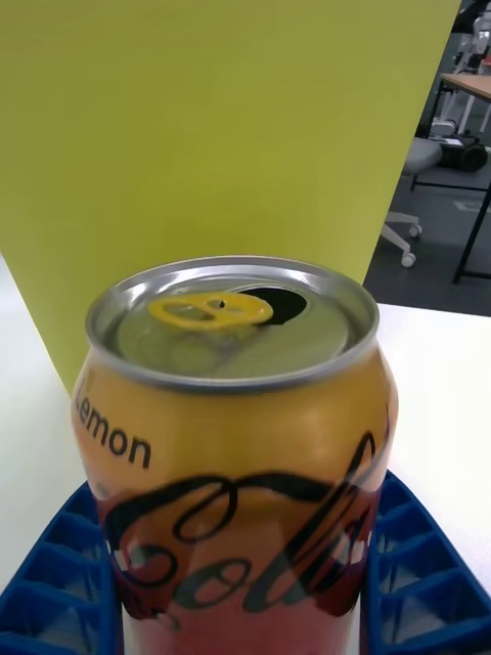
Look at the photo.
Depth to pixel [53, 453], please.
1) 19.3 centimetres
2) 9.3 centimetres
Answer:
1
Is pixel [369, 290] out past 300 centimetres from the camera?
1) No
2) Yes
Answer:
1
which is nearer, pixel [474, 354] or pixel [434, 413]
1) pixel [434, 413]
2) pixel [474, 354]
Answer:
1
